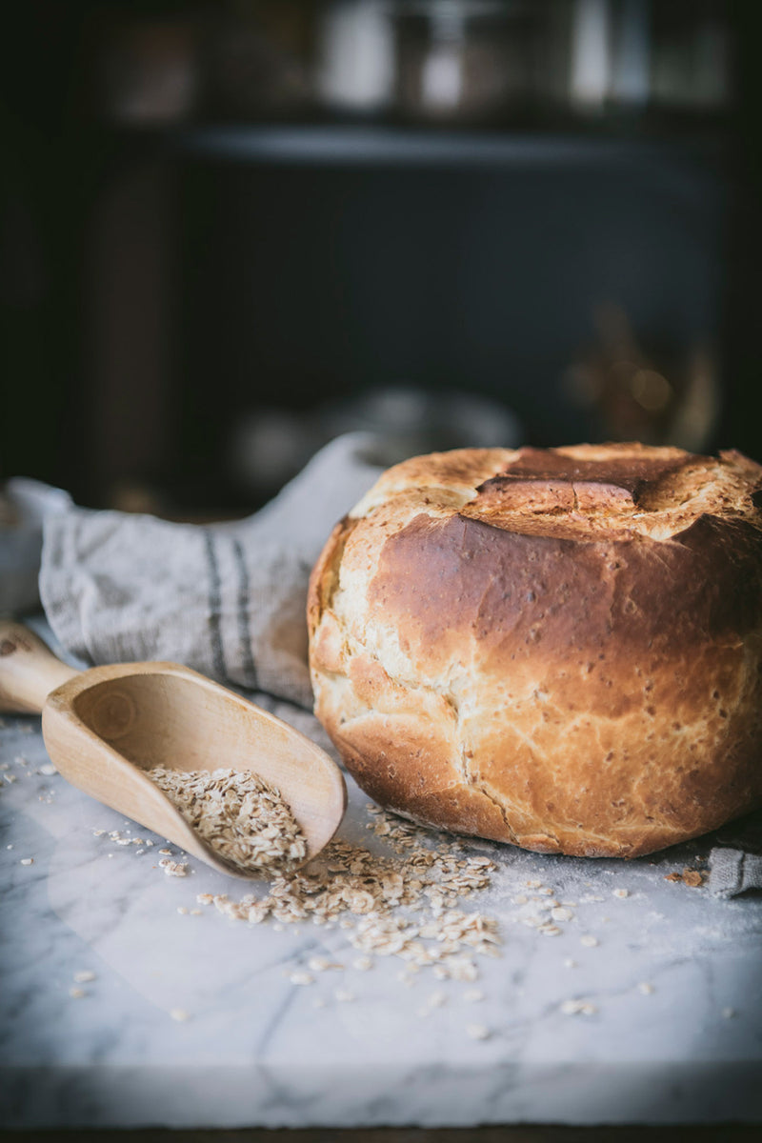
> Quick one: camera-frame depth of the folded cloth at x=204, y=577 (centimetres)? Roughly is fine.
81 centimetres or so.
